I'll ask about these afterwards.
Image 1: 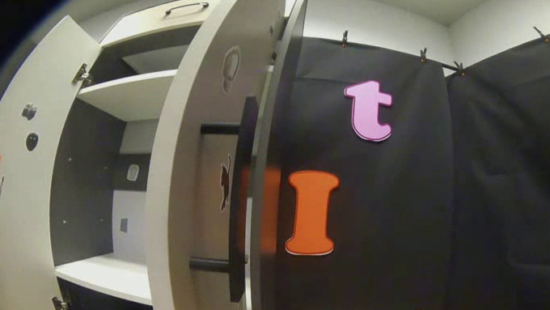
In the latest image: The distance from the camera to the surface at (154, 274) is 0.130m.
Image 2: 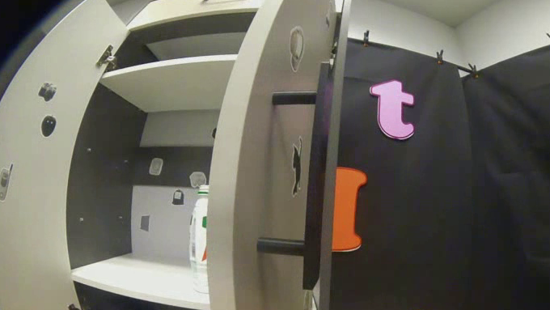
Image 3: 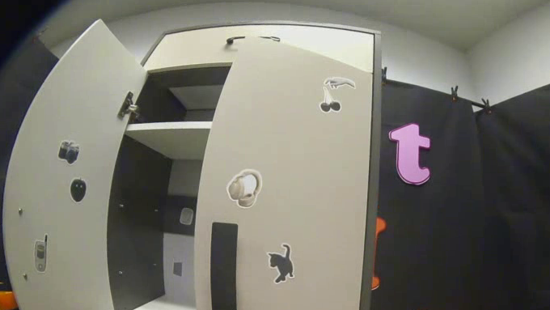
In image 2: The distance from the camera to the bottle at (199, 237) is 0.421m.
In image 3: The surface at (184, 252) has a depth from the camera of 0.704m.
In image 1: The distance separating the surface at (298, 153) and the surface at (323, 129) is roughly 0.140m.
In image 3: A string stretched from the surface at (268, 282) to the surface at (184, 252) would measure 0.472m.
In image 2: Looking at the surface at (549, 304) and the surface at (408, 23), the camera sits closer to the surface at (549, 304).
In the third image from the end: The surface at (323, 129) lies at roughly 0.955m from the camera.
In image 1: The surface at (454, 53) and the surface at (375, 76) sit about 1.340m from each other.
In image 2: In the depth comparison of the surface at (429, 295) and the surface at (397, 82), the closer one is the surface at (429, 295).
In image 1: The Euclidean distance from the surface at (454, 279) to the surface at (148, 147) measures 1.271m.
